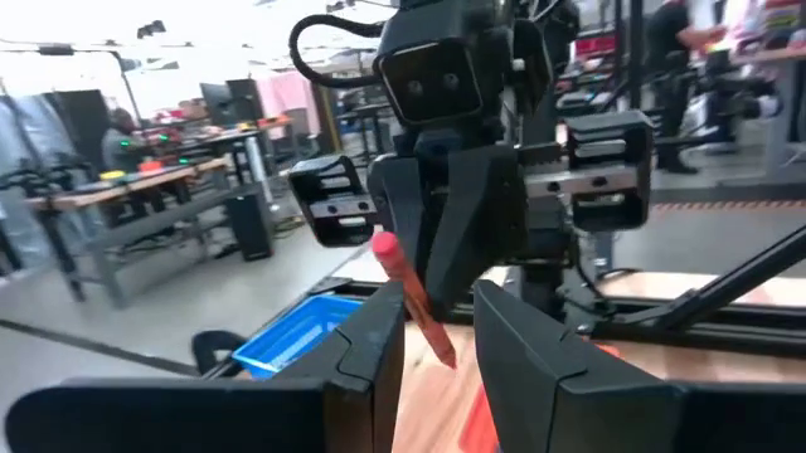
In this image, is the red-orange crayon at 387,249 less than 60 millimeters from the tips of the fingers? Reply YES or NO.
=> YES
